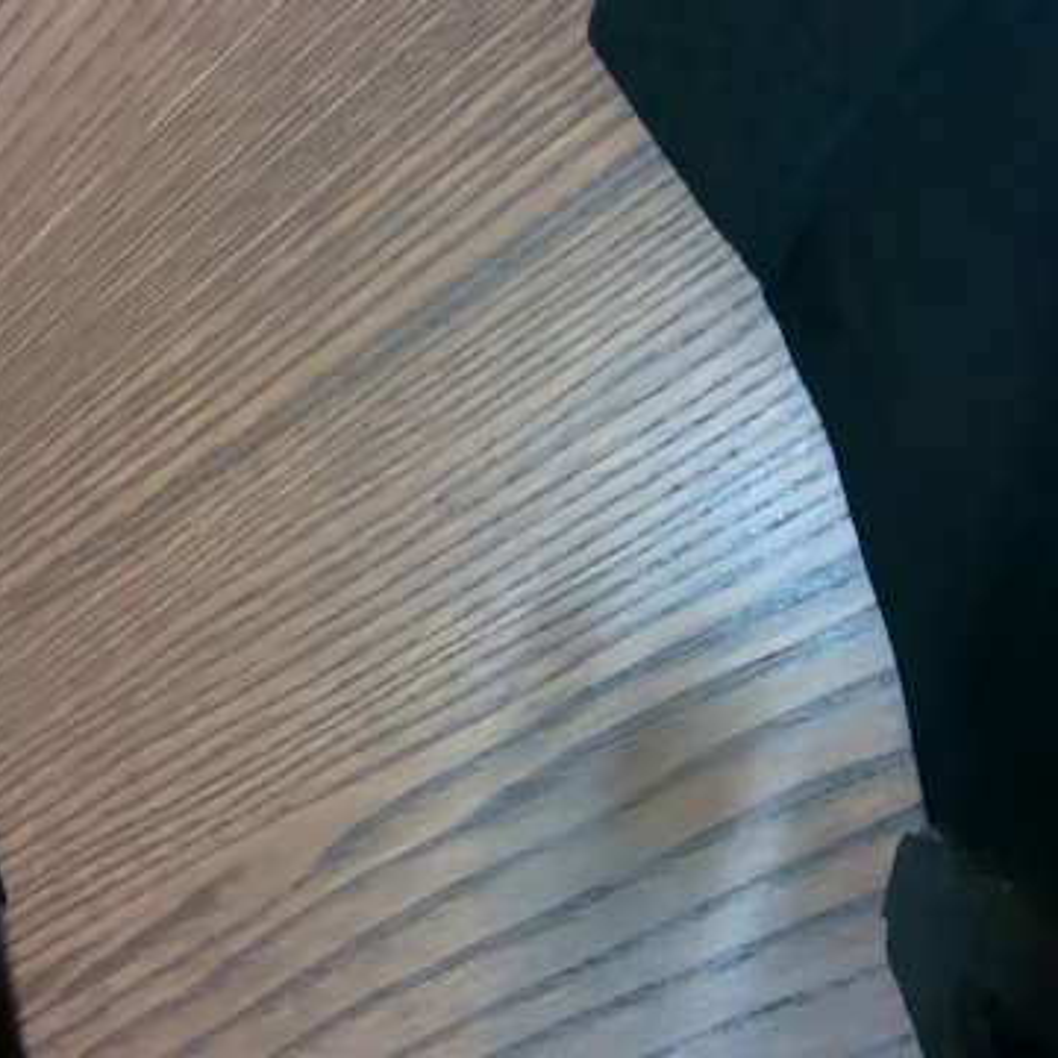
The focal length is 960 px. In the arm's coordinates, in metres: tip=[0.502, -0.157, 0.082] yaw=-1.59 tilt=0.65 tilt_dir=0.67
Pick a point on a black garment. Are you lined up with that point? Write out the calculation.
Black garment: pixel (1047, 195)
Spot straight below the gripper: (652, 740)
Offset right in the image ≈ 0.064 m
Offset up in the image ≈ 0.089 m
Image right, in the arm's axes = (cos(yaw), sin(yaw)) = (cos(-1.59), sin(-1.59)) = (-0.019, -1.000)
Image up, in the arm's axes = (-sin(yaw), cos(yaw)) = (1.000, -0.019)
Move = offset right × image right + offset up × image up = 0.064 × (-0.019, -1.000) + 0.089 × (1.000, -0.019) = (0.088, -0.066) m
Goal = tip + move = (0.502, -0.157) + (0.088, -0.066) = (0.590, -0.223) m
Length of the move = √(0.088² + (-0.066)²) = 0.110 m
Lined up (within 0.02 m)? 0.110 ≥ 0.02, so no
